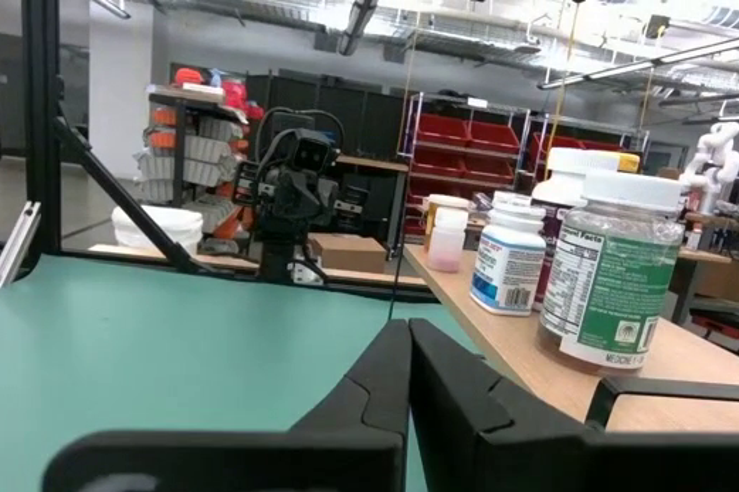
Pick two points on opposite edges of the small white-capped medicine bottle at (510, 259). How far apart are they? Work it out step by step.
True size ~ 4.7 cm
Edges: (479, 253), (541, 265)
Size in the image = sqrt((541 - 479)**2 + (265 - 253)**2) = 63 px
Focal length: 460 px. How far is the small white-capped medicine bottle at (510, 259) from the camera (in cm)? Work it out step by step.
Distance from the camera = focal length * true size / size in the image = 460 * 4.7 / 63 = 34.3 cm
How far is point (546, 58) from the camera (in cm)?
480.9
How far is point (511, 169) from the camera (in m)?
4.331
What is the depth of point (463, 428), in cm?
6.4
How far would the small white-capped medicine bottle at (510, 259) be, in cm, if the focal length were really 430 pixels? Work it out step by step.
Distance from the camera = focal length * true size / size in the image = 430 * 4.7 / 63 = 32.1 cm
